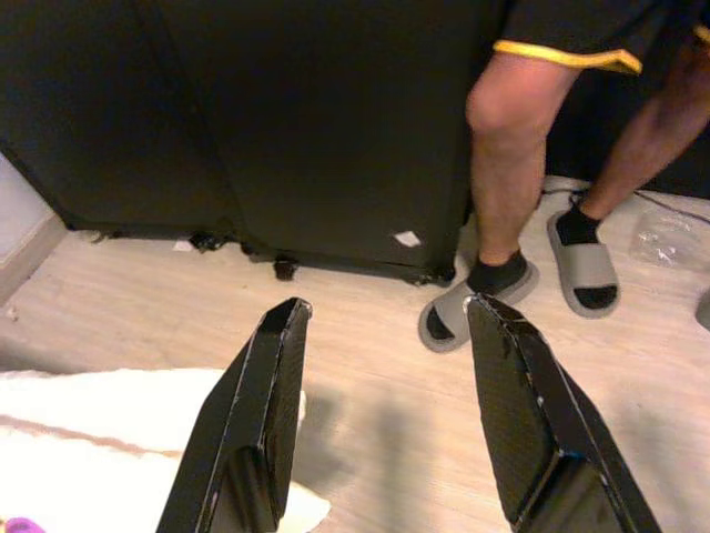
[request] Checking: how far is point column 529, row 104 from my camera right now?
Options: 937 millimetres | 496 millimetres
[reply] 496 millimetres
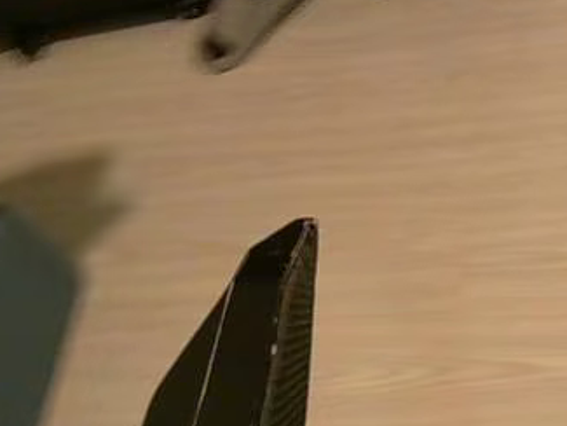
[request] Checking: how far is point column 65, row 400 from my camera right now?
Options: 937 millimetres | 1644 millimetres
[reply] 937 millimetres
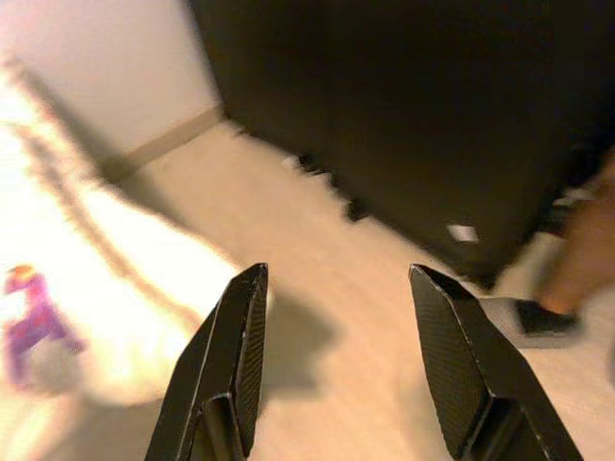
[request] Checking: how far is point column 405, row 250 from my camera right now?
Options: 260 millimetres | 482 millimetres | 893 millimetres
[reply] 893 millimetres
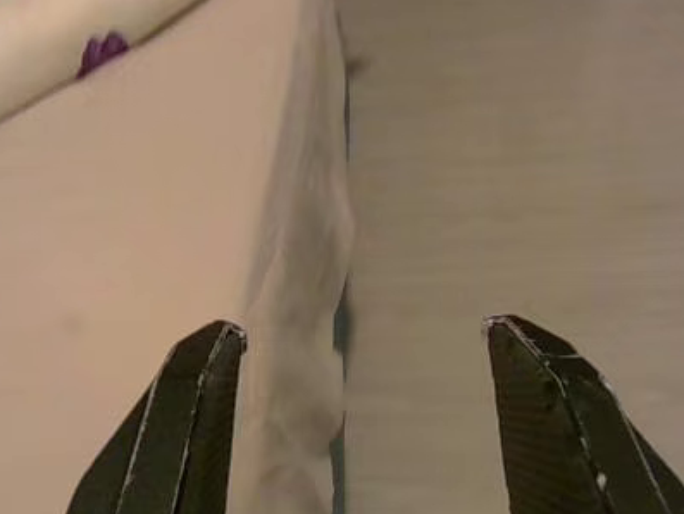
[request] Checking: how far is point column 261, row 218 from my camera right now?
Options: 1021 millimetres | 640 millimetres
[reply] 640 millimetres
